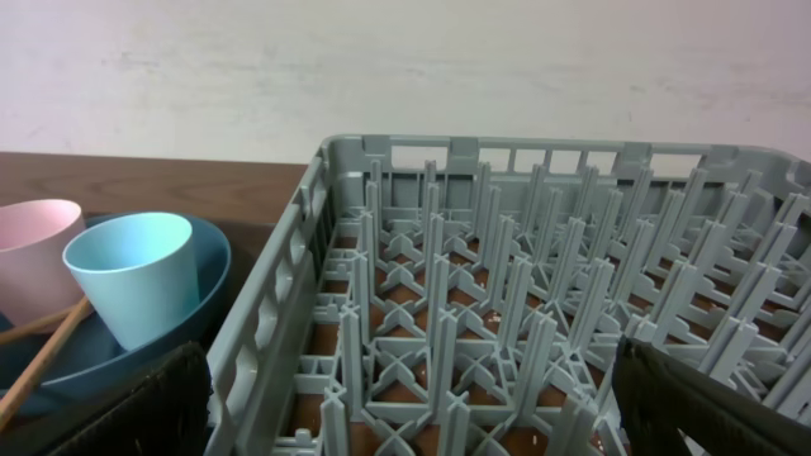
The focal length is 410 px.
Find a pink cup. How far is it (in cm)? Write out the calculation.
Position in the image: (41, 223)
Opposite edges: (42, 200), (42, 316)
Span in the image = 316 - 200 = 116 px
True span ≈ 8.7 cm
Distance from the camera = focal length × true span / span in the image = 410 × 8.7 / 116 = 30.7 cm
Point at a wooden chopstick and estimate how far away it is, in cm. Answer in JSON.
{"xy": [27, 381], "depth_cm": 21.5}
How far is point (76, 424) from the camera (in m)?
0.062
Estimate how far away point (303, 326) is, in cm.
29.7
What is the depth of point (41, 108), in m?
0.598
